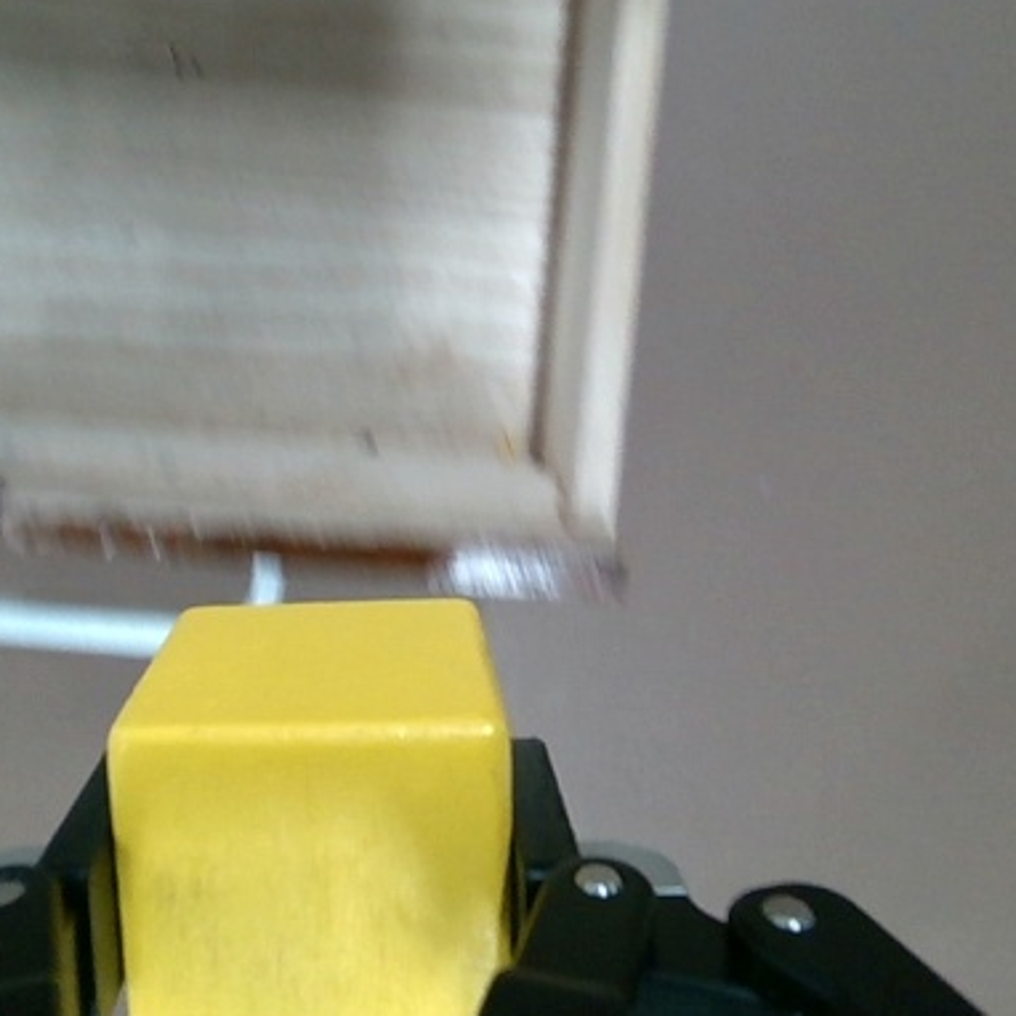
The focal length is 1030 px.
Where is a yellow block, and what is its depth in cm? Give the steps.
Location: (309, 754)
Edges: (115, 824), (509, 824)
Size in the image = 509 - 115 = 394 px
Physical size ≈ 4.9 cm
Depth = focal length * physical size / size in the image = 1030 * 4.9 / 394 = 12.8 cm
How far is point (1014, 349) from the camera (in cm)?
41.3
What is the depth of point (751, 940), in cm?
10.3
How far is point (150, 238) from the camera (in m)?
0.285
